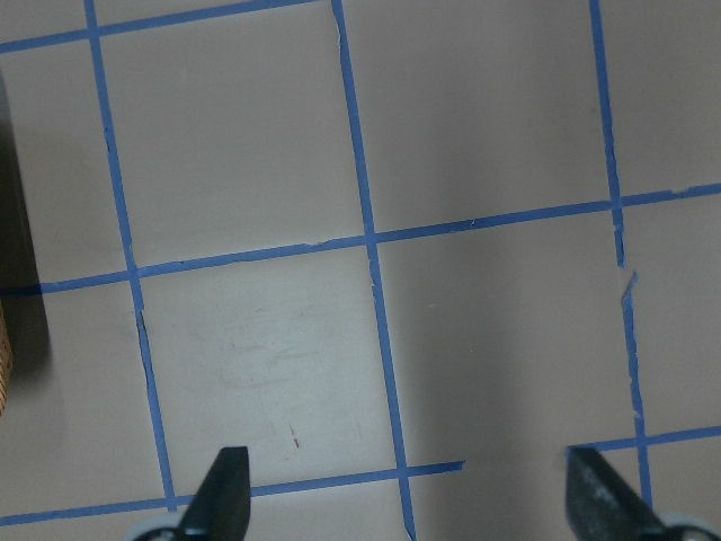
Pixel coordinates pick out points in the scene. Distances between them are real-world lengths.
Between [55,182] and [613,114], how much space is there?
21.58 inches

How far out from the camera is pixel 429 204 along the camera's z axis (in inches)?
20.02

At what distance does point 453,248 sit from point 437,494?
0.249 meters

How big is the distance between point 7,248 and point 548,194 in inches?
21.20

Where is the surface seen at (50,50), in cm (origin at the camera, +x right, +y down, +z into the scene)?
(-30.8, -21.4, 50.6)

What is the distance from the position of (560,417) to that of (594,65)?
13.53 inches

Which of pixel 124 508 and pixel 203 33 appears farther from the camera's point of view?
pixel 124 508

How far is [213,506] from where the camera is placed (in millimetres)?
115

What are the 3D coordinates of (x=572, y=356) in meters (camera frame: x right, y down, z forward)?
(0.205, 0.086, 0.515)

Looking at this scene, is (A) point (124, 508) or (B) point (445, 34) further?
(A) point (124, 508)

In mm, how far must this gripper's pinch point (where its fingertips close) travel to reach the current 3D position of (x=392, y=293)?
356

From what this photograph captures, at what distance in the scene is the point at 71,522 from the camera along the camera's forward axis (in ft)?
1.763

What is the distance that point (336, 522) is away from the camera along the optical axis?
1.743 feet

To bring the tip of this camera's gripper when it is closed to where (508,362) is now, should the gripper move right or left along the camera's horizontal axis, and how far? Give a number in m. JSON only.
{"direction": "right", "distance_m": 0.130}

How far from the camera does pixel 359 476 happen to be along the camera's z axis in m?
0.527

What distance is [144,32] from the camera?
0.503 metres

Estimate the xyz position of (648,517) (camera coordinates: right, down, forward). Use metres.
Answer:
(0.061, 0.053, 0.111)

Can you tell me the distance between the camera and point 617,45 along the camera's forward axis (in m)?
0.495

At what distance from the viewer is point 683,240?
1.661 feet

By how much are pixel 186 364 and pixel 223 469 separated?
1.380 feet

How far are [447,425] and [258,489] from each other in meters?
0.203

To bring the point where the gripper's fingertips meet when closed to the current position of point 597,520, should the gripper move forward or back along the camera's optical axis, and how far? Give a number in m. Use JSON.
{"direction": "back", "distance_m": 0.034}

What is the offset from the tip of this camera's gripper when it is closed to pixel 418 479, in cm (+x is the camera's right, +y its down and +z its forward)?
(4.2, 15.4, 36.6)

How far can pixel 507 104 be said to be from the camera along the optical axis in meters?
0.501
